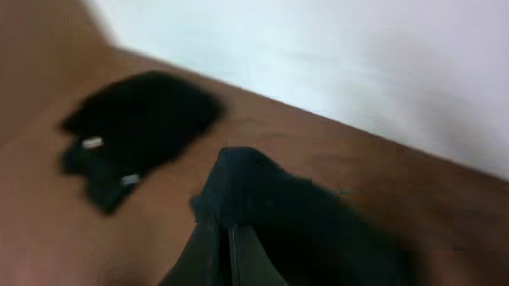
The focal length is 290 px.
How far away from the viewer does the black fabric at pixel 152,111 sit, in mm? Estimated at 604mm.
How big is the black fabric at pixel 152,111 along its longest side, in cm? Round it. It measures roughly 32cm.
